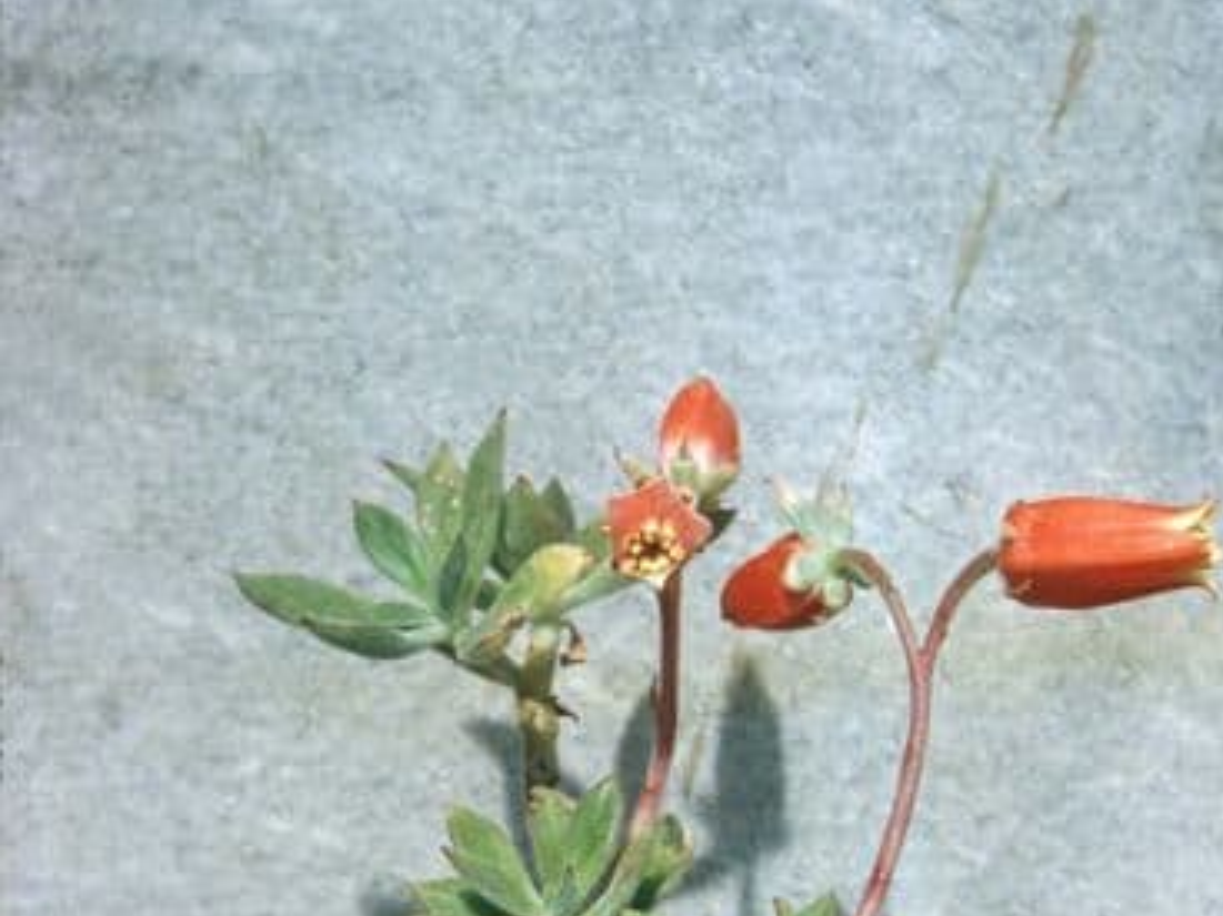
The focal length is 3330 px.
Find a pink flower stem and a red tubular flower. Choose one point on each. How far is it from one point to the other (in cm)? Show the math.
Pink flower stem: pixel (914, 724), depth ≈ 46.0 cm
Red tubular flower: pixel (1104, 551), depth ≈ 45.3 cm
Gap in the image plane ≈ 3.5 cm
Depth gap = 46.0 - 45.3 = 0.7 cm
Straight-line distance = √(gap in the image plane² + depth gap²) = √(3.5² + 0.7²) = 3.6 cm
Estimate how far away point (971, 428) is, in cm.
51.8
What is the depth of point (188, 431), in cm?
51.8
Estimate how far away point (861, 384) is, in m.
0.52
